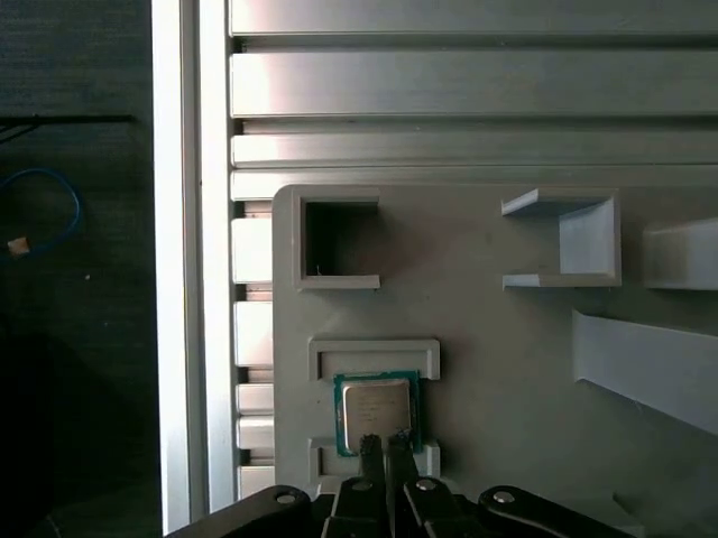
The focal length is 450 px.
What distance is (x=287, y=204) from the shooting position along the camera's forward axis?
20.7 cm

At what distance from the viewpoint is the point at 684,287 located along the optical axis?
189mm

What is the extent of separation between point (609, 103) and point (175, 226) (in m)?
0.221

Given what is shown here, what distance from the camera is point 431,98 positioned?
21.5cm

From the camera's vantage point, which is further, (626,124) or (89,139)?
(89,139)

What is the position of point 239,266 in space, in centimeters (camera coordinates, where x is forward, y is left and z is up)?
(21.5, 5.7, 0.4)

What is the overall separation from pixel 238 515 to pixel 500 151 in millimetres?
191

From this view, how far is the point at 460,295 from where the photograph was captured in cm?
20.9

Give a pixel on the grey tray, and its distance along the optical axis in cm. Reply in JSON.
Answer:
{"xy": [505, 436], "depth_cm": 21.0}

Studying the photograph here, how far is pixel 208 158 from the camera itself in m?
0.214

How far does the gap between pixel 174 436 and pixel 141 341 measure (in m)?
0.951

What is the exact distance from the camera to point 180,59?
21.1cm

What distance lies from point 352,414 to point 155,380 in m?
1.008

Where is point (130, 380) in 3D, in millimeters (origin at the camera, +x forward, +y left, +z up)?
(1059, 544, -253)

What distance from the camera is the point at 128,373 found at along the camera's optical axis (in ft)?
3.474

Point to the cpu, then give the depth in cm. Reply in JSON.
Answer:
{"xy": [379, 411], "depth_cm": 19.4}

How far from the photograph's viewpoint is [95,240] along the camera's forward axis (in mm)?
1065

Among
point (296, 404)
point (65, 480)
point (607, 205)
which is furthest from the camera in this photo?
point (65, 480)

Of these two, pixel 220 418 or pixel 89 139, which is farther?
pixel 89 139
